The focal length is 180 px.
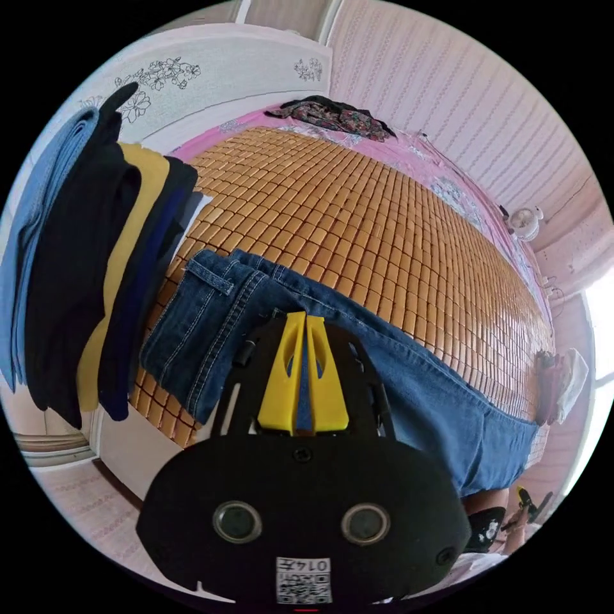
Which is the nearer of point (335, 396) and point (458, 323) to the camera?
point (335, 396)

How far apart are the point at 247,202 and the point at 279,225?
110 millimetres

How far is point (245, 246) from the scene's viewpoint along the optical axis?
31.1cm

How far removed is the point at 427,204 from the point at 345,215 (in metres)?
0.395

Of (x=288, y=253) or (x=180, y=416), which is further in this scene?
(x=288, y=253)

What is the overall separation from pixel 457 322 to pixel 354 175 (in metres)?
0.513

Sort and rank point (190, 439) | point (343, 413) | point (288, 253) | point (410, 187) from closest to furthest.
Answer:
point (343, 413)
point (190, 439)
point (288, 253)
point (410, 187)

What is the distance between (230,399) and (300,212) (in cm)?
39.1

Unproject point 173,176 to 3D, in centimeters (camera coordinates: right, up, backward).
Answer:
(-20.3, 20.5, -17.6)

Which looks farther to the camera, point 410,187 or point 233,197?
point 410,187

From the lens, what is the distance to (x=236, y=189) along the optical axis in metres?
0.361

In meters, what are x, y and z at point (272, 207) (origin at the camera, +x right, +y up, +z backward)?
(-0.081, 0.233, -0.355)

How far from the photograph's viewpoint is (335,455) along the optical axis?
0.149 ft

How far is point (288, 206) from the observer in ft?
1.189

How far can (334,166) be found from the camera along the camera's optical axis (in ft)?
1.529

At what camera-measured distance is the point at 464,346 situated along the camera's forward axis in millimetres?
325

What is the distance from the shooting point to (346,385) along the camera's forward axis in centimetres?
7.4

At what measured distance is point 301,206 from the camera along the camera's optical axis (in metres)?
0.369

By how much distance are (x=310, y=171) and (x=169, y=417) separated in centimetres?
65.5

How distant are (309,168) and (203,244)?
0.386 meters

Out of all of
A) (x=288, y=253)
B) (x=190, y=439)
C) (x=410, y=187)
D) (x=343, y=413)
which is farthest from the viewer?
(x=410, y=187)

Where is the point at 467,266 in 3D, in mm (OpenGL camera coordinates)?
(508, 148, -428)

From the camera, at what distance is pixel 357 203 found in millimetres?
409
